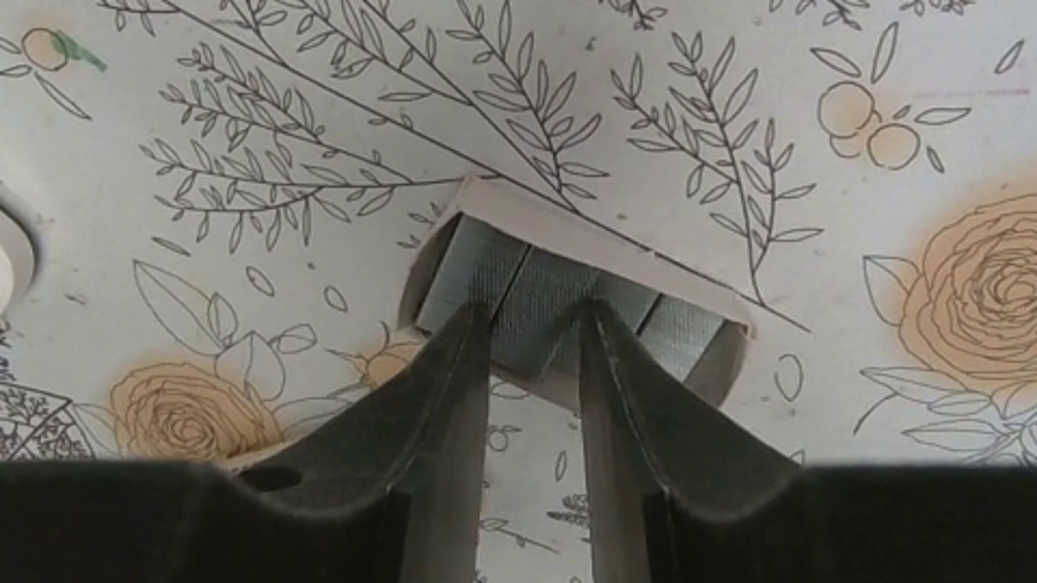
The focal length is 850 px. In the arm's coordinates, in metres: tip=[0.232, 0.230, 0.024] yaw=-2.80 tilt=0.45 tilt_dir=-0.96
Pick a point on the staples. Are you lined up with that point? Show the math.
Staples: at (539, 277)
Going straight down, the gripper lands at: (540, 298)
Error right in the picture ≈ -0.001 m
Error up in the picture ≈ 0.003 m
Picture right, in the arm's axes = (cos(yaw), sin(yaw)) = (cos(-2.80), sin(-2.80)) = (-0.942, -0.335)
Picture up, in the arm's axes = (-sin(yaw), cos(yaw)) = (0.335, -0.942)
Move = error right × picture right + error up × picture up = -0.001 × (-0.942, -0.335) + 0.003 × (0.335, -0.942) = (0.002, -0.002) m
New position = tip + move = (0.232, 0.230) + (0.002, -0.002) = (0.234, 0.228) m
Length of the move = √(0.002² + (-0.002)²) = 0.003 m
Lined up (within 0.02 m)? 0.003 < 0.02, so yes
